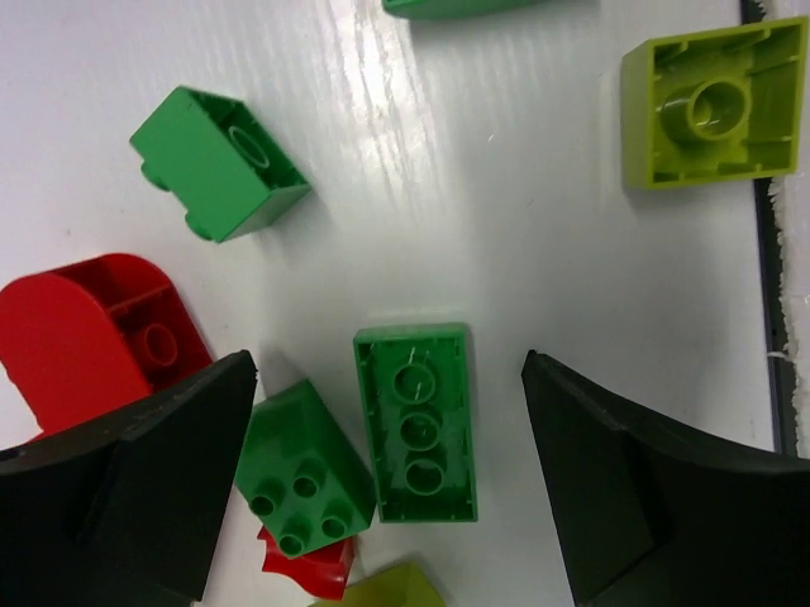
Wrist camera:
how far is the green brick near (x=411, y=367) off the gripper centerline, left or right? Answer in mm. right by 7mm
